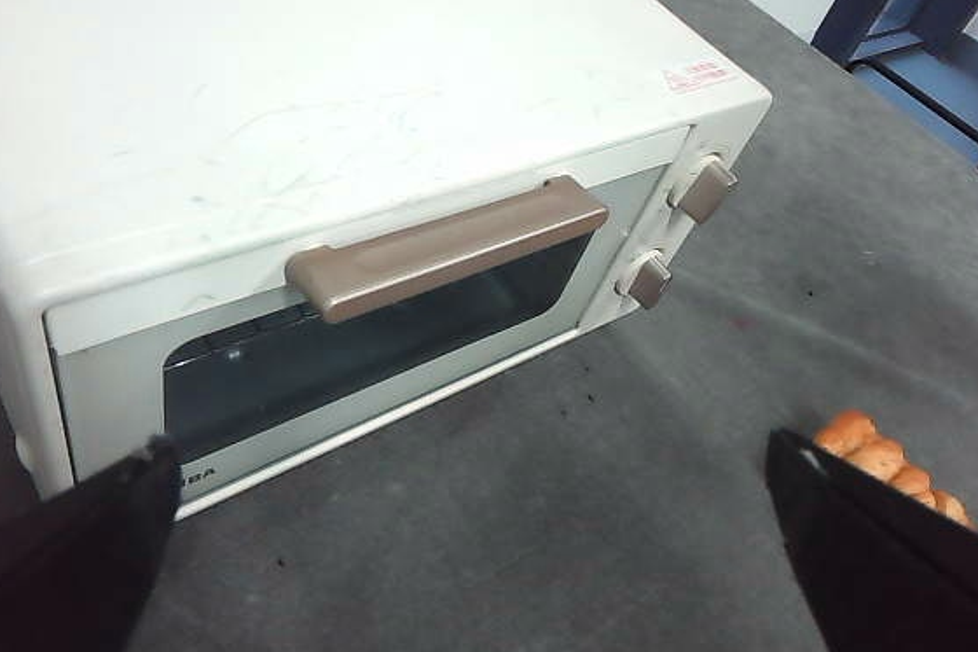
If the robot kept only the left half of the image, would the golden-orange bread at pixel column 879, row 458 still be visible? -> no
Taking image rows numbered from the bottom, is the row of the golden-orange bread at pixel column 879, row 458 minus the row of the beige handle at pixel column 360, row 278 negative or positive? -> negative
Suppose the golden-orange bread at pixel column 879, row 458 leans over sideways onto the beige handle at pixel column 360, row 278. Which side of the golden-orange bread at pixel column 879, row 458 should be propped, right or left, camera's view? -> left
A list sorted from nearest to farthest from the camera puts the beige handle at pixel column 360, row 278 before the golden-orange bread at pixel column 879, row 458. Is that order wrong or correct? -> correct
With two side-by-side cameras at this spot, which would have the bigger pixel offset between views: the beige handle at pixel column 360, row 278 or the golden-orange bread at pixel column 879, row 458? -> the beige handle
